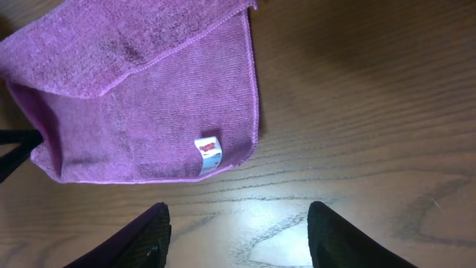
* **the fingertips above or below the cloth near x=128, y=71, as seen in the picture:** below
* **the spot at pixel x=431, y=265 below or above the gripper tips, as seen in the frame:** below
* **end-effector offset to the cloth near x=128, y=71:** 11 centimeters to the left / 3 centimeters up / 17 centimeters forward
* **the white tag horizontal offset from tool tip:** 3 centimeters to the left
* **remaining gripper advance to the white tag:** 13 centimeters
